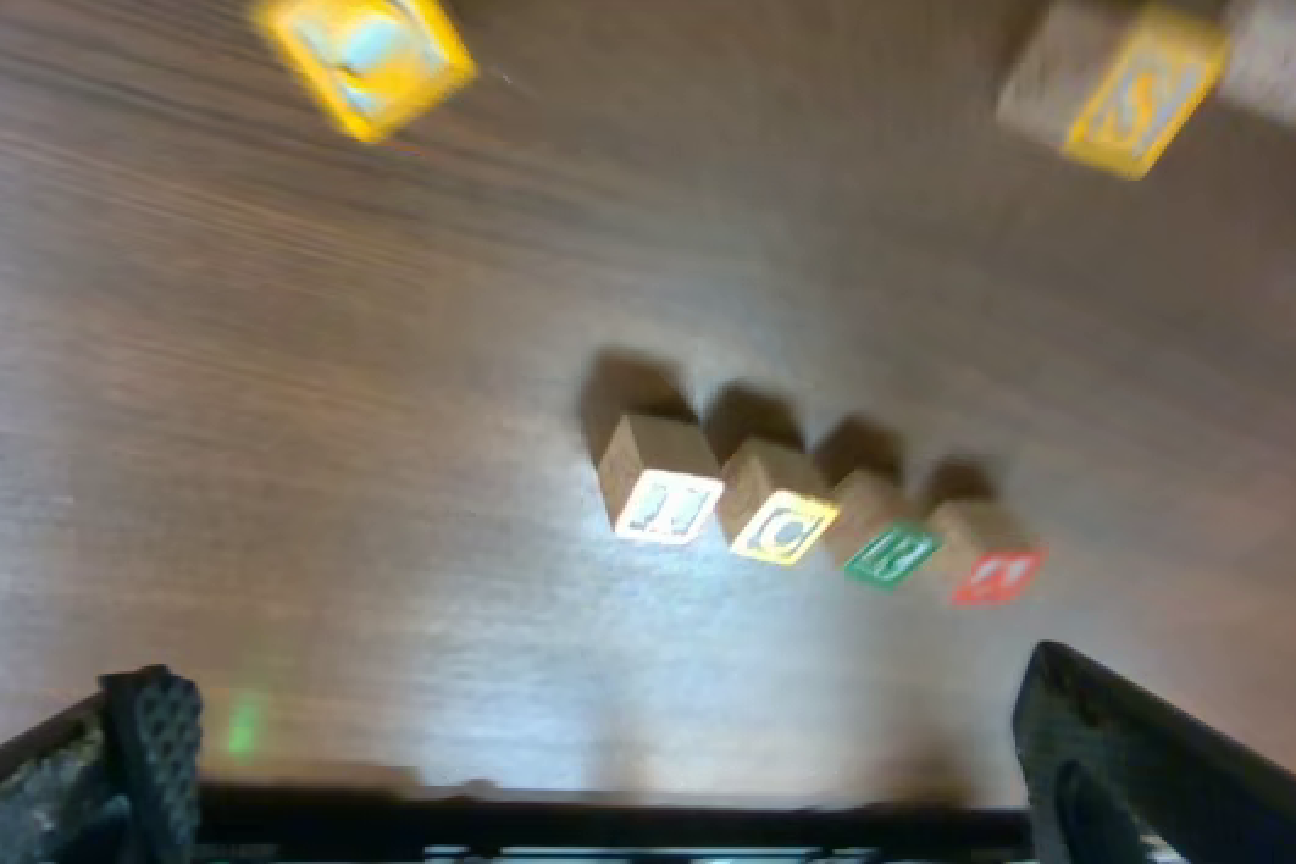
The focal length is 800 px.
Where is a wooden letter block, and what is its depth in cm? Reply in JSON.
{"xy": [660, 462], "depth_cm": 25.4}
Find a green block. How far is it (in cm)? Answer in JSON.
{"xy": [899, 550], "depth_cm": 29.5}
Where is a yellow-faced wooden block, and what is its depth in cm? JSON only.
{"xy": [1121, 67], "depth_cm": 19.0}
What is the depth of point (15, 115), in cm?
18.2
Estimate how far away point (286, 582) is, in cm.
29.2
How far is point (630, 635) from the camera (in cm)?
35.0
